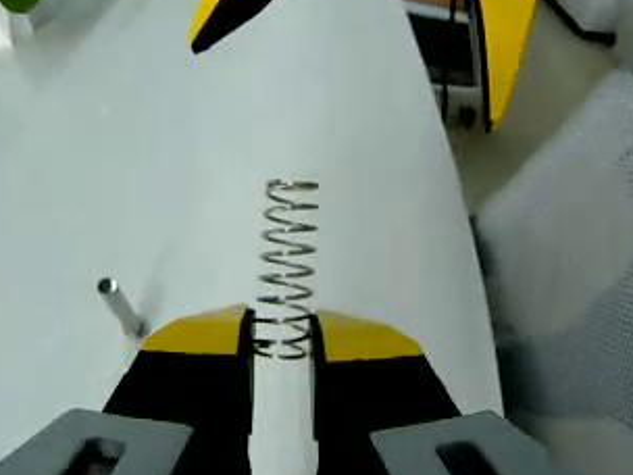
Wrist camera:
Q1. What's the as-the-crow-flies distance from the surface at (602, 134) to the surface at (48, 238)? Roughly is fine. Reply in plain English.
A1. That's roughly 40 cm.

Q2. what depth is the surface at (500, 1) at
Roughly is fine. Reply in plain English.
A2. 13 cm, roughly.

Q3. Distance of the surface at (48, 238) from the lens? Roughly is fine. Reply in plain English.
A3. Roughly 30 cm from the viewpoint.

Q4. Looking from the camera, how much further away is the surface at (386, 76) than the surface at (581, 278)? Roughly is fine. Reply in plain English.
A4. The surface at (386, 76) sits 20 cm further back.

Q5. closest to cam between the surface at (521, 30) and the surface at (602, 134)? Reply in plain English.
A5. Looks like the surface at (521, 30).

Q6. What's the camera depth reading for the surface at (569, 144)? Roughly is fine. Reply in plain English.
A6. Depth: 25 cm.

Q7. Calculate the distance from the surface at (521, 30) to the surface at (581, 278). Roughly is fine. Reply in plain English.
A7. About 18 cm.

